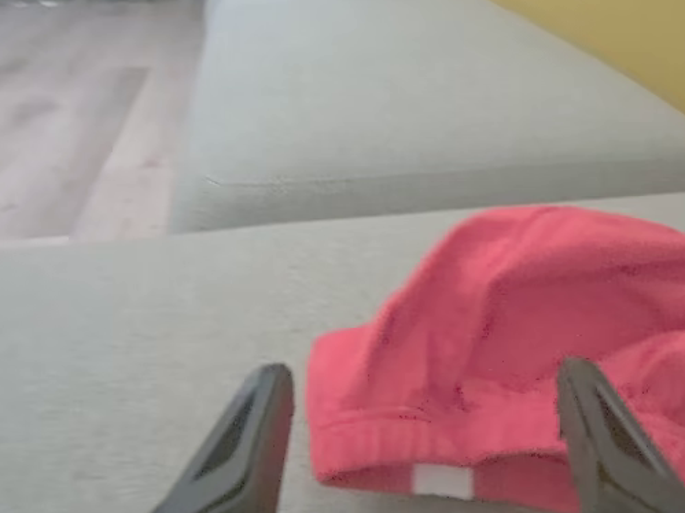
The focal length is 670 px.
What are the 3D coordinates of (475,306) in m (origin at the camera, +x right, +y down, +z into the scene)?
(0.041, 0.016, 0.204)

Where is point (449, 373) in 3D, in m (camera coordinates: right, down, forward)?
(0.034, 0.038, 0.210)

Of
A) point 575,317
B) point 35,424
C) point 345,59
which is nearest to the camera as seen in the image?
point 575,317

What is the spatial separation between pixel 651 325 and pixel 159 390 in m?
0.199

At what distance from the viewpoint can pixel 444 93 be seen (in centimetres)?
71.3

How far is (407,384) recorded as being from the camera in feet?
0.675

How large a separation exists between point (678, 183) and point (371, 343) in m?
0.556

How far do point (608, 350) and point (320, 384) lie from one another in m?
0.091

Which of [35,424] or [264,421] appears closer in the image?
[264,421]

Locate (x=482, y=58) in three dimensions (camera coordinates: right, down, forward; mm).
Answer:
(173, -243, 835)

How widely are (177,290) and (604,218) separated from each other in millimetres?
238

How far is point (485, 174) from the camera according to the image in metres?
0.619

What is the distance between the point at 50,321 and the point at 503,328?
0.796ft

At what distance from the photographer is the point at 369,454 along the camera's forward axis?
0.634 ft

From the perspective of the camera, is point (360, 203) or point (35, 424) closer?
point (35, 424)

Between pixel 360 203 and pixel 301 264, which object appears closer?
pixel 301 264

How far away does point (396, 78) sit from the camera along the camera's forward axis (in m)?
0.746

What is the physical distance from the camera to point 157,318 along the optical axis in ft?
1.123

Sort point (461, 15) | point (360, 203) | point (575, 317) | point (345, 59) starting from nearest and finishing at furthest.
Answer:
1. point (575, 317)
2. point (360, 203)
3. point (345, 59)
4. point (461, 15)

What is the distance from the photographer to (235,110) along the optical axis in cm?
72.0

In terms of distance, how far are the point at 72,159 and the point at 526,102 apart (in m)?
1.235

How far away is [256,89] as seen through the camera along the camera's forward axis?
768 mm

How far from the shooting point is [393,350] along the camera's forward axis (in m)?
0.207
